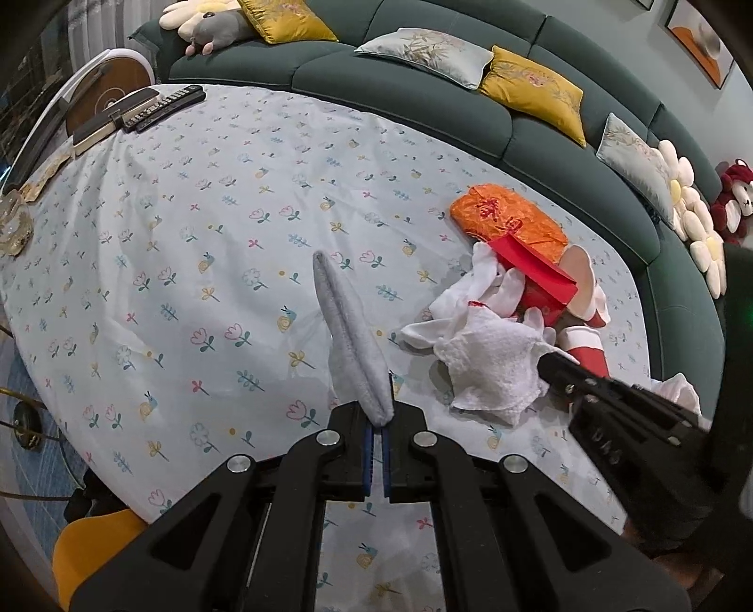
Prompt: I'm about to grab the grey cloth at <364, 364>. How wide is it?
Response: The grey cloth at <364, 364> is approximately 0.014 m in width.

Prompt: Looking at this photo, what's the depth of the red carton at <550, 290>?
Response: The camera sees the red carton at <550, 290> at a depth of 0.209 m.

